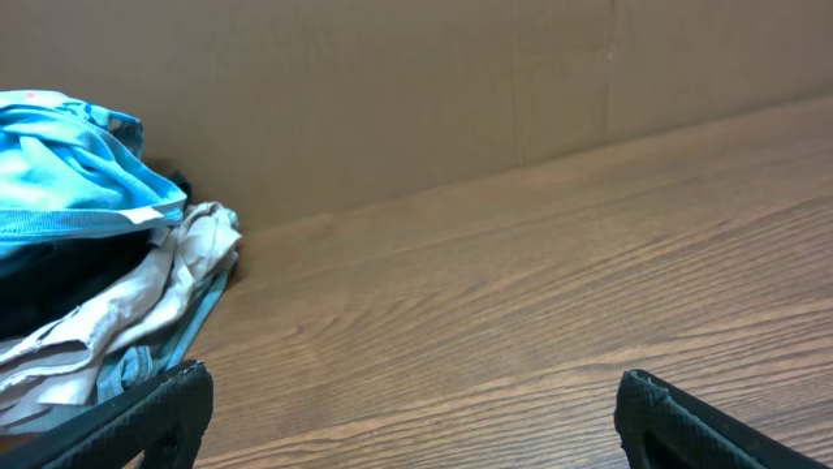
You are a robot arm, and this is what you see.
Give the straight-line distance between the white tag at (143, 214) and the tool tip. Reply in plain English.
=> The fingertips are 359 millimetres from the white tag at (143, 214).
